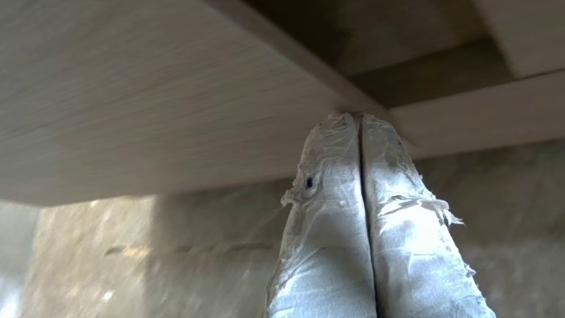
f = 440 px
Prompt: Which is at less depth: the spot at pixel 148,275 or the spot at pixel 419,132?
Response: The spot at pixel 419,132

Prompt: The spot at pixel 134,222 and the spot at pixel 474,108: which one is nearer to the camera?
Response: The spot at pixel 474,108

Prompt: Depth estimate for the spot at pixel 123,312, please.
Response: 15.0 inches

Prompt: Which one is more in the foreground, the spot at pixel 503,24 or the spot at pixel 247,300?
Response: The spot at pixel 503,24

